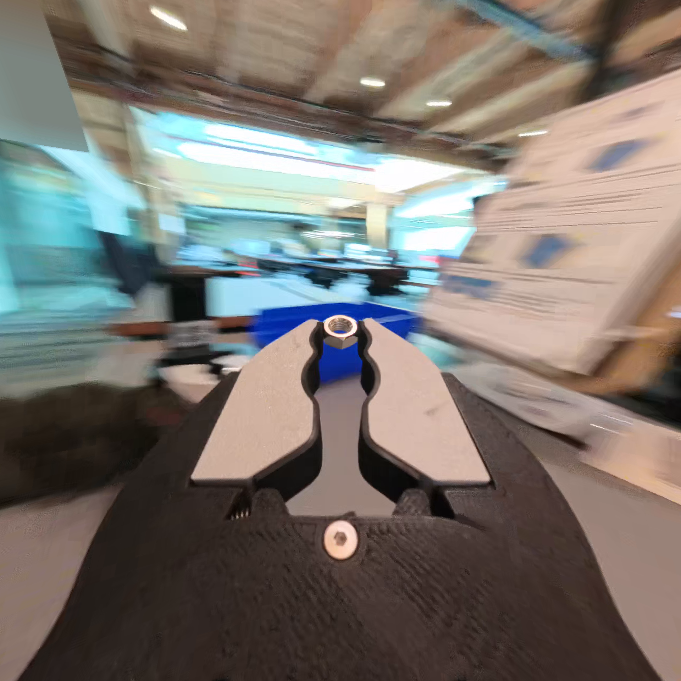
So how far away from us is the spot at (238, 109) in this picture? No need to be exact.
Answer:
428 centimetres.
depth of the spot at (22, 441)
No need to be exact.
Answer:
26 centimetres.
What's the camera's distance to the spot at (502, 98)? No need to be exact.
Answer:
415 centimetres.
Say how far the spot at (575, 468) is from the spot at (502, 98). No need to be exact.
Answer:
570 centimetres.
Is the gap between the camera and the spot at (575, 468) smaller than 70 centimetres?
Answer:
Yes.
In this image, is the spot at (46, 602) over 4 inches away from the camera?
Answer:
Yes.
